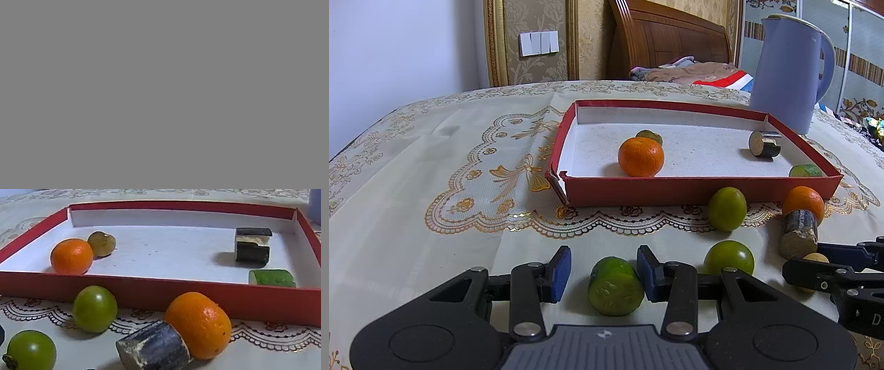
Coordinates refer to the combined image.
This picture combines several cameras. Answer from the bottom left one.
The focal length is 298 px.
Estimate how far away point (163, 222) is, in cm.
37.9
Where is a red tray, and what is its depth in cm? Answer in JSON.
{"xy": [157, 294], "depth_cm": 21.9}
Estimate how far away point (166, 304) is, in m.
0.224
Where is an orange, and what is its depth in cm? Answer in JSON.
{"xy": [199, 325], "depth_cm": 16.6}
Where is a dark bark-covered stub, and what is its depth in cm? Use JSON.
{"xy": [155, 352], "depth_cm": 15.8}
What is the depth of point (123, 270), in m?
0.297
